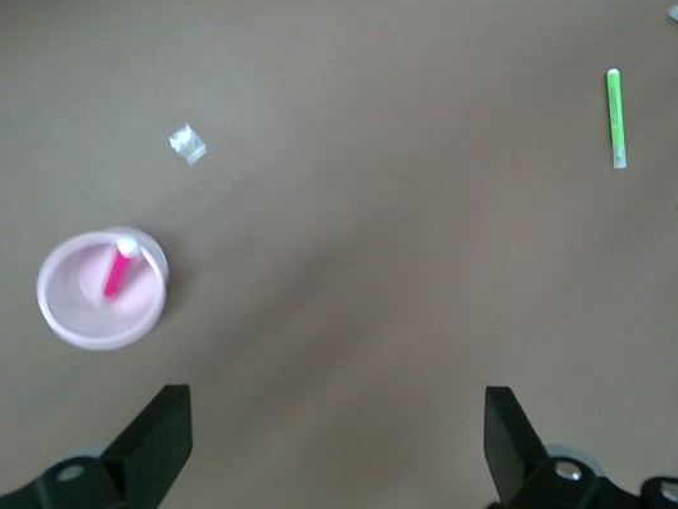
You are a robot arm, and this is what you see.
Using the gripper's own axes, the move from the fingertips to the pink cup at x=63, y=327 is 23 cm left, 5 cm down and 22 cm forward.
